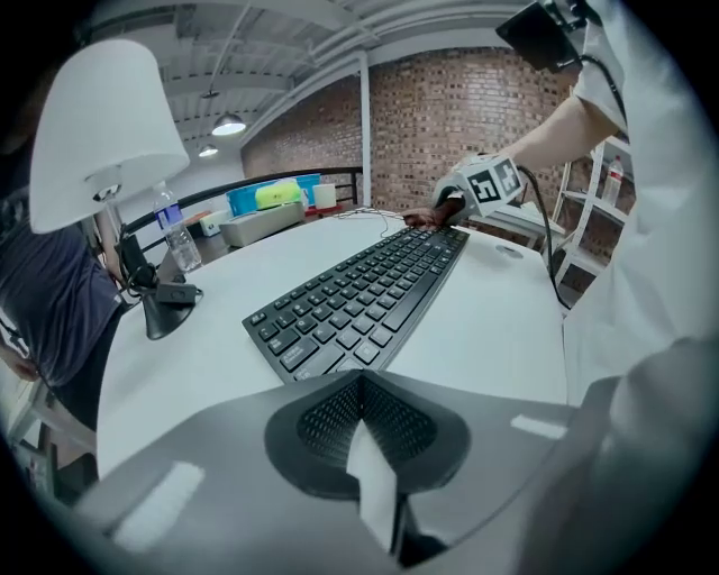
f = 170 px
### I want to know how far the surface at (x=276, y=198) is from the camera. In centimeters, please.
44.3

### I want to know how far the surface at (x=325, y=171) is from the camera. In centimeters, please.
165.3

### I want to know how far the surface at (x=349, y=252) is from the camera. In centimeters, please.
30.3

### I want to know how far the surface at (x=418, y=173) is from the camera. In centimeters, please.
163.7

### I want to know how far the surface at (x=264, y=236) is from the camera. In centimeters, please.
41.5

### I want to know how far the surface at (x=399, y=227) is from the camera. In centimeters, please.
41.4

